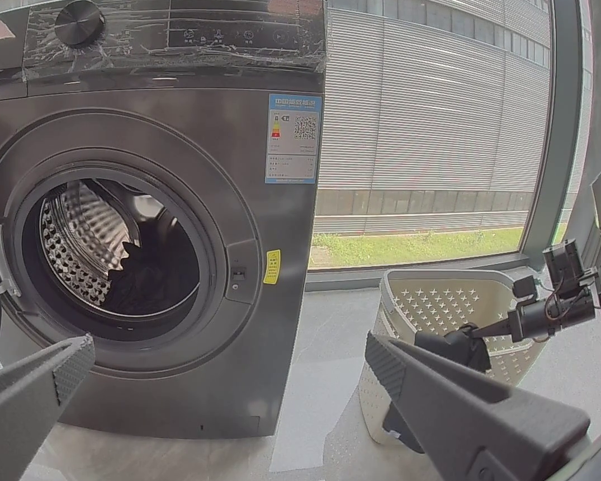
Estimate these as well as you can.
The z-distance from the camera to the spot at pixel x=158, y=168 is 318 millimetres.
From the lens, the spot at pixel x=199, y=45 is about 256 millimetres away.
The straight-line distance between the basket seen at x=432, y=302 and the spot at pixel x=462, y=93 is 879 millimetres.
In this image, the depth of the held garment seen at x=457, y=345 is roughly 465 millimetres.
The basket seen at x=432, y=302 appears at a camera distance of 739 millimetres.
